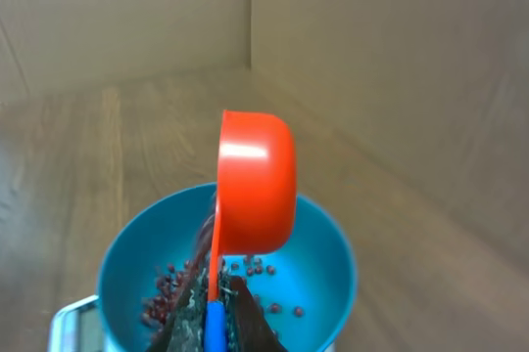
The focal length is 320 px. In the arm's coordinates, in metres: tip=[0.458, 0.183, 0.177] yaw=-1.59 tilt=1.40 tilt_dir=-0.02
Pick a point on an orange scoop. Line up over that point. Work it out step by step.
Orange scoop: pixel (257, 184)
Going straight down, the gripper lands: below the image
Gap right in the image ≈ 0.011 m
Gap up in the image ≈ 0.019 m
Image right, in the arm's axes = (cos(yaw), sin(yaw)) = (cos(-1.59), sin(-1.59)) = (-0.019, -1.000)
Image up, in the arm's axes = (-sin(yaw), cos(yaw)) = (1.000, -0.019)
Move = gap right × image right + gap up × image up = 0.011 × (-0.019, -1.000) + 0.019 × (1.000, -0.019) = (0.019, -0.011) m
New position = tip + move = (0.458, 0.183) + (0.019, -0.011) = (0.477, 0.172) m
Distance to move = √(0.019² + (-0.011)²) = 0.022 m
Lined up before moving (within 0.02 m)? 0.022 ≥ 0.02, so no
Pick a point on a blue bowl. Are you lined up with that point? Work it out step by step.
Blue bowl: pixel (312, 284)
Going straight down, the gripper lands: below the image
Gap right in the image ≈ 0.068 m
Gap up in the image ≈ 0.099 m
Image right, in the arm's axes = (cos(yaw), sin(yaw)) = (cos(-1.59), sin(-1.59)) = (-0.019, -1.000)
Image up, in the arm's axes = (-sin(yaw), cos(yaw)) = (1.000, -0.019)
Move = gap right × image right + gap up × image up = 0.068 × (-0.019, -1.000) + 0.099 × (1.000, -0.019) = (0.098, -0.070) m
New position = tip + move = (0.458, 0.183) + (0.098, -0.070) = (0.556, 0.113) m
Distance to move = √(0.098² + (-0.070)²) = 0.120 m
Lined up (within 0.02 m)? 0.120 ≥ 0.02, so no
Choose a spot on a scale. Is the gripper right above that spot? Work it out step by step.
Scale: pixel (75, 335)
Going straight down, the gripper lands: below the image
Gap right in the image ≈ -0.128 m
Gap up in the image ≈ 0.083 m
Image right, in the arm's axes = (cos(yaw), sin(yaw)) = (cos(-1.59), sin(-1.59)) = (-0.019, -1.000)
Image up, in the arm's axes = (-sin(yaw), cos(yaw)) = (1.000, -0.019)
Move = gap right × image right + gap up × image up = -0.128 × (-0.019, -1.000) + 0.083 × (1.000, -0.019) = (0.085, 0.126) m
New position = tip + move = (0.458, 0.183) + (0.085, 0.126) = (0.543, 0.309) m
Distance to move = √(0.085² + 0.126²) = 0.152 m
Lined up (within 0.02 m)? 0.152 ≥ 0.02, so no
